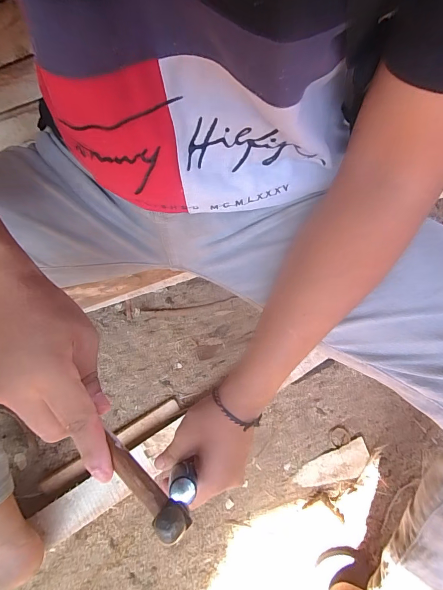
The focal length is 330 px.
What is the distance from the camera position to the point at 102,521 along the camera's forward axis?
0.496m

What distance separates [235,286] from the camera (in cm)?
36.0

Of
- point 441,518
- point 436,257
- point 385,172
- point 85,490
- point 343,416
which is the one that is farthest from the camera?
point 343,416

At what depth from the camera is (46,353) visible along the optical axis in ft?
0.693

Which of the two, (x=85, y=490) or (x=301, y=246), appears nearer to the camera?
(x=301, y=246)

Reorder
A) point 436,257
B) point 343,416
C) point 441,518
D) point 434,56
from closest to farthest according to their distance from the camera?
point 434,56, point 436,257, point 441,518, point 343,416

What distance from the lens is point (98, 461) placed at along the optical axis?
8.31 inches

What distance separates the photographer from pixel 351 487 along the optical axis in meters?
0.512

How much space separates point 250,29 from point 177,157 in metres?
0.105

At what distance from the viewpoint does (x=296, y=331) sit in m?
0.268

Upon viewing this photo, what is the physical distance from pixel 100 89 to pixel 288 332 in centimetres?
21.4

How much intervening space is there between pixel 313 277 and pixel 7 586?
49.8 centimetres

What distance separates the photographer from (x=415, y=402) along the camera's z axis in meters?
0.280

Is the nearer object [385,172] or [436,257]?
[385,172]

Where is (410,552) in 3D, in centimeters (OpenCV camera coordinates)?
(19.3, 26.3, 34.1)

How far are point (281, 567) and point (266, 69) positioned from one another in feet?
2.031

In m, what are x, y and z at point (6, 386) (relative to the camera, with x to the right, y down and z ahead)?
(-0.134, 0.057, 0.209)

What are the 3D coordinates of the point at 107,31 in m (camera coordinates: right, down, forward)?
(-0.063, -0.145, 0.184)

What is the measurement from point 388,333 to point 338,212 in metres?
0.109

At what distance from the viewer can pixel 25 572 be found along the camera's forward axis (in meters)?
0.403

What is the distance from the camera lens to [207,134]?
25.3cm

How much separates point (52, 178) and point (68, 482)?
1.438 ft

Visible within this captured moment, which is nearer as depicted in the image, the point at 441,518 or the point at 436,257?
the point at 436,257
